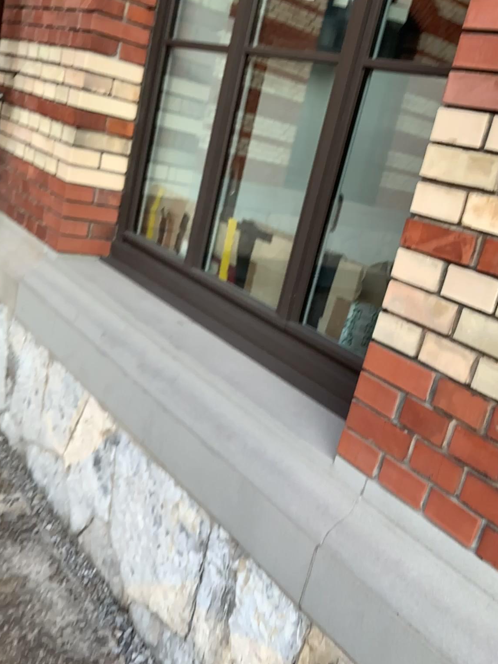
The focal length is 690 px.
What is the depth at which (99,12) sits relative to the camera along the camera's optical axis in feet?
8.75

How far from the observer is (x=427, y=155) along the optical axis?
138cm

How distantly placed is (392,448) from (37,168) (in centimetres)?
220

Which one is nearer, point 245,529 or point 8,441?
point 245,529

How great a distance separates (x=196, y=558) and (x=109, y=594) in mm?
513

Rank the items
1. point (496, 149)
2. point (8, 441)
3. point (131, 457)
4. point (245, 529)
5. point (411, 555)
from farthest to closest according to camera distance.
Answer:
point (8, 441) > point (131, 457) > point (245, 529) > point (411, 555) > point (496, 149)

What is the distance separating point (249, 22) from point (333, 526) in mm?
1674

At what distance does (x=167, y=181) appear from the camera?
121 inches

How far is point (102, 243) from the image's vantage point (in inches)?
112

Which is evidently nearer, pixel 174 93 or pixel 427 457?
pixel 427 457

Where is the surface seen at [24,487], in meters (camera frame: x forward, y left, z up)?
(2.70, 0.86, -0.59)

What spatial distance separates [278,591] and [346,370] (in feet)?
2.07

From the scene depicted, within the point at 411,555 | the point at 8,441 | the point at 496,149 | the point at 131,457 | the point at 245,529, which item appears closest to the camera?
the point at 496,149

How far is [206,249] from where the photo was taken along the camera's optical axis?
2565 millimetres

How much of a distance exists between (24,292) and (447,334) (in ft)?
6.57

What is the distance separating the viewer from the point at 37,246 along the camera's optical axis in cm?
304

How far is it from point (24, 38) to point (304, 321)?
1927 mm

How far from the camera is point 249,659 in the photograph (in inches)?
66.1

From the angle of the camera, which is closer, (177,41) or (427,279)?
(427,279)

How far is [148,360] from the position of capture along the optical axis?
2146 mm

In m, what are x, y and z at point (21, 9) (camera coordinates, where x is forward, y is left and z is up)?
(3.04, 1.00, 1.41)

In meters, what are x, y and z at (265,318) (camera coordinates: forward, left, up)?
(2.18, -0.05, 0.04)

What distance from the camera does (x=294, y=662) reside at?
1.54 m
